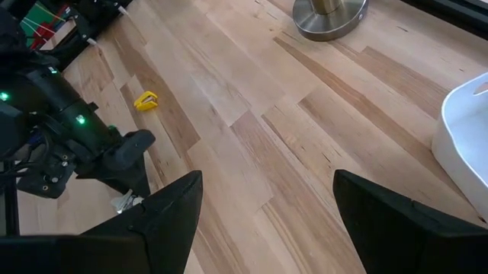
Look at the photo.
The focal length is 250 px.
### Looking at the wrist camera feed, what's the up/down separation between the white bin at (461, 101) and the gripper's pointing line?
Up: 12 mm.

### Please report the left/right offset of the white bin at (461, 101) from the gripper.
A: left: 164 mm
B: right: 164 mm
B

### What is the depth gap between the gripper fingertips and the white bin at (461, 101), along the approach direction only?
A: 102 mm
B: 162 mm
A

